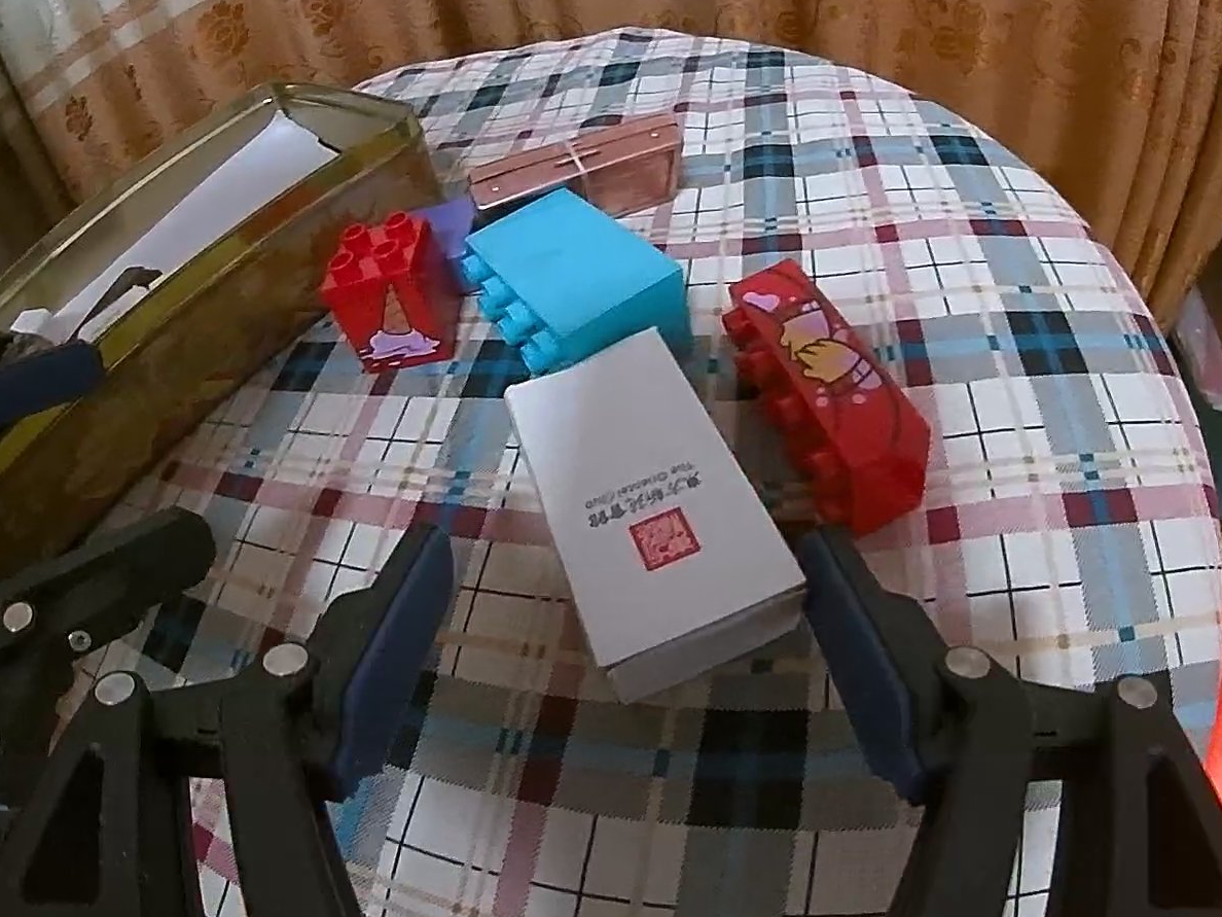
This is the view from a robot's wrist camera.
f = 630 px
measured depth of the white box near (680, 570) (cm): 11
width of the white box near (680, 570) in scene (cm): 4
